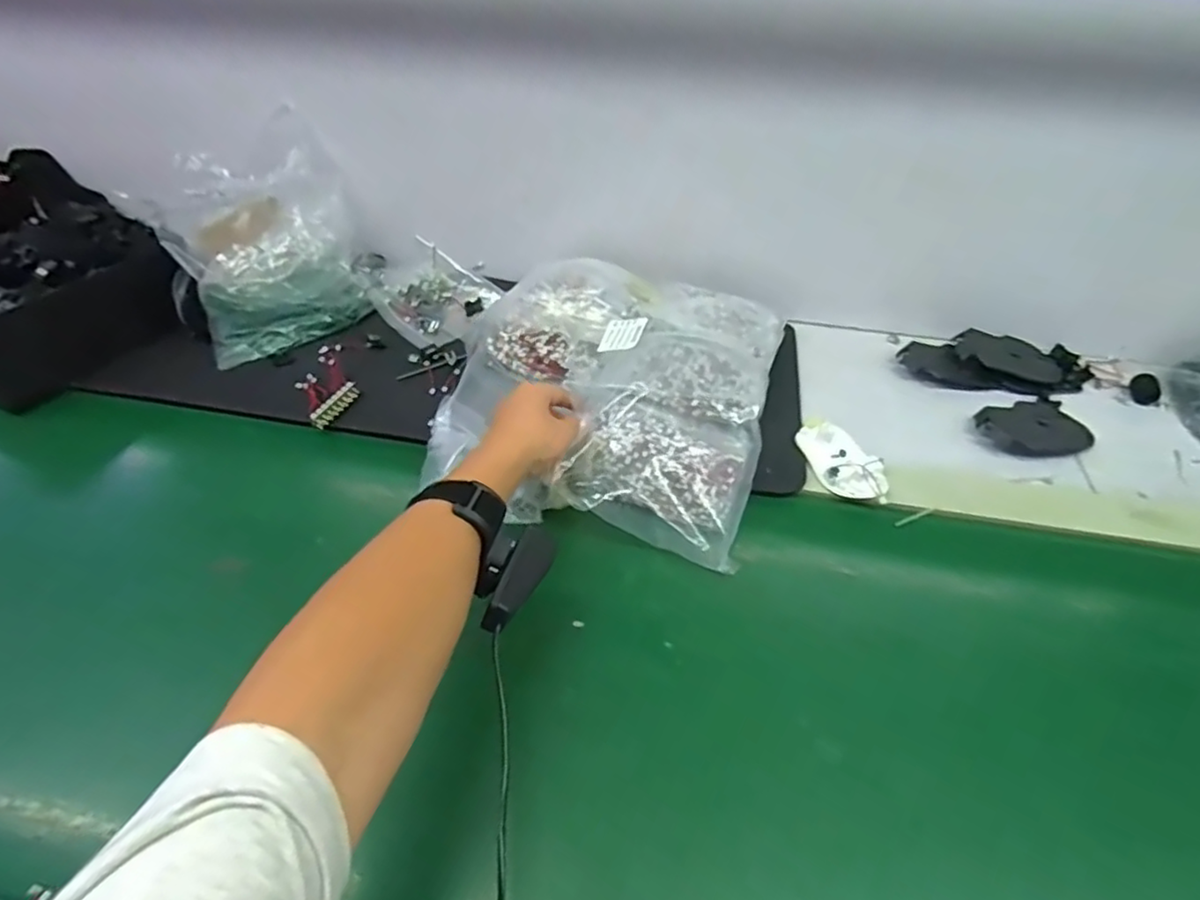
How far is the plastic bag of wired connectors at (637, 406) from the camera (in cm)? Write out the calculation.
Opposite edges: (437, 410), (751, 488)
True size ≈ 31.1 cm
Size in pixels = √((751 − 437)² + (488 − 410)²) = 324 px
Focal length ≈ 650 px
Depth = focal length × true size / size in pixels = 650 × 31.1 / 324 = 62.4 cm
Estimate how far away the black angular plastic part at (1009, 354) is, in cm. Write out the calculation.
Opposite edges: (953, 339), (1064, 377)
True size ≈ 12.9 cm
Size in pixels = √((1064 − 953)² + (377 − 339)²) = 117 px
Depth = focal length × true size / size in pixels = 650 × 12.9 / 117 = 71.7 cm
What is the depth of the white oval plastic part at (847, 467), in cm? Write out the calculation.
Opposite edges: (797, 431), (886, 501)
True size ≈ 10.5 cm
Size in pixels = √((886 − 797)² + (501 − 431)²) = 113 px
Depth = focal length × true size / size in pixels = 650 × 10.5 / 113 = 60.4 cm
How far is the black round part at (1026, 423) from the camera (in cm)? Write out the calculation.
Opposite edges: (977, 431), (1085, 426)
True size ≈ 10.7 cm
Size in pixels = √((1085 − 977)² + (431 − 426)²) = 108 px
Depth = focal length × true size / size in pixels = 650 × 10.7 / 108 = 64.4 cm
